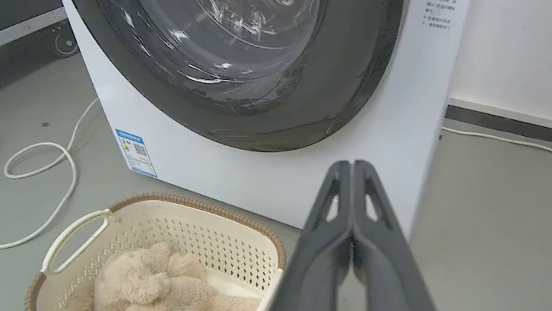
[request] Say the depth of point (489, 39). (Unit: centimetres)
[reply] Approx. 82.0cm
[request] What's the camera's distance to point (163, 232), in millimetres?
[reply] Approx. 670mm
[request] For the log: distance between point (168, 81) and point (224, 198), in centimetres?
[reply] Approx. 27.3cm
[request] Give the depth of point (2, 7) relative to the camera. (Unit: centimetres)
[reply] Approx. 117.7cm
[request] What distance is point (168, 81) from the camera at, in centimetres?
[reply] Approx. 57.9cm
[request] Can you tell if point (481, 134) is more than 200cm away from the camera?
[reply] No
